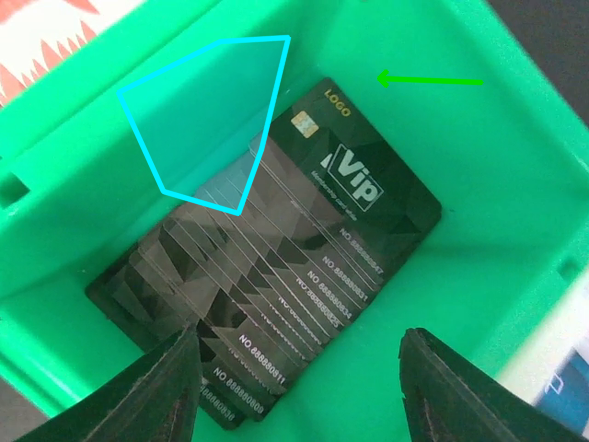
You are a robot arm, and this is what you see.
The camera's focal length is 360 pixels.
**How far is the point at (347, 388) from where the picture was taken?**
~13.8 cm

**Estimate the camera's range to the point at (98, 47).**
~8.6 cm

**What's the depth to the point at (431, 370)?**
~7.3 cm

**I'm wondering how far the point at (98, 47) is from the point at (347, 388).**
~13.9 cm

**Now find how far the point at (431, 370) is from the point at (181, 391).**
~5.5 cm

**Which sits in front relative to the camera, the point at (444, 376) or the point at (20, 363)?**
The point at (444, 376)

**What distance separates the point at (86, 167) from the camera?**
~8.6 cm

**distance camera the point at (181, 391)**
~7.9 cm

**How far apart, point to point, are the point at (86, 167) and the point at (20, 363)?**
~6.1 cm

